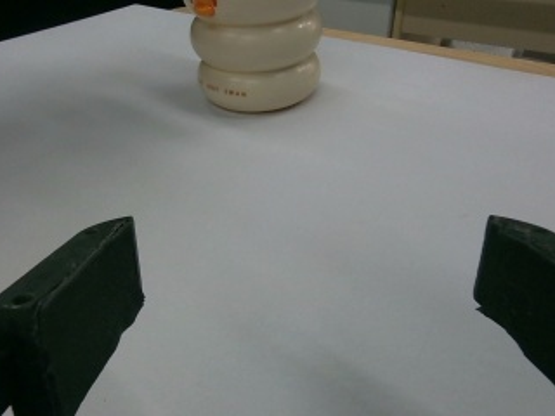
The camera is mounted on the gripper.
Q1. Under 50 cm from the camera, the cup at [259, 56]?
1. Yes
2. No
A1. 1

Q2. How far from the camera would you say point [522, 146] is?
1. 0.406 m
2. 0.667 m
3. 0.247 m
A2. 3

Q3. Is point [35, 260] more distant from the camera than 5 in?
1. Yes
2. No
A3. 1

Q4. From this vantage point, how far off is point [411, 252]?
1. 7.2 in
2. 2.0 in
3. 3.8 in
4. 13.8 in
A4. 1

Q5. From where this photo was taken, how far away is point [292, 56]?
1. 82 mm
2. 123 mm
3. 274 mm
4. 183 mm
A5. 3

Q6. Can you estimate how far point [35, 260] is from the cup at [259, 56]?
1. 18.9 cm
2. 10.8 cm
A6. 1

